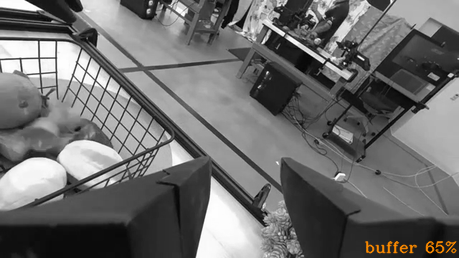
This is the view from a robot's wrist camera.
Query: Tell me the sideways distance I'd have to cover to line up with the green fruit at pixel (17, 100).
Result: Left by 30.5 cm.
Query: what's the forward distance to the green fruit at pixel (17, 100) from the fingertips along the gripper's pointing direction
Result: 21.6 cm.
